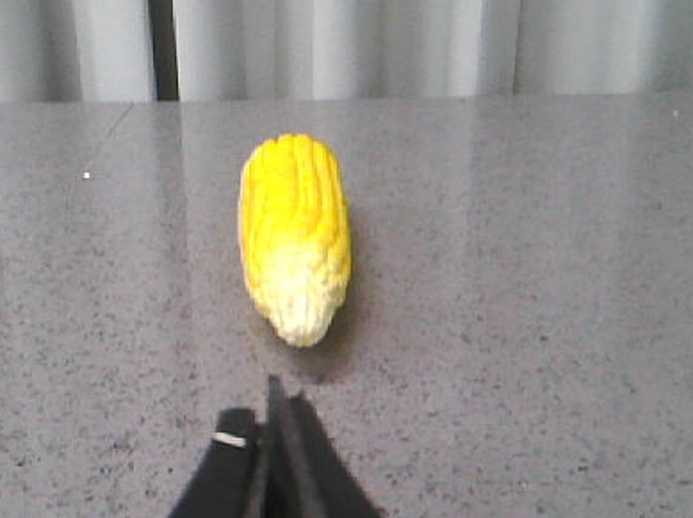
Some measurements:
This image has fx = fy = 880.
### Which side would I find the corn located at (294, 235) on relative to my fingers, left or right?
right

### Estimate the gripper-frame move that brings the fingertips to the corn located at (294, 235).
11 millimetres right, then 50 millimetres down, then 221 millimetres forward

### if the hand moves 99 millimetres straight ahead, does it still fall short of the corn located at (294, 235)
yes

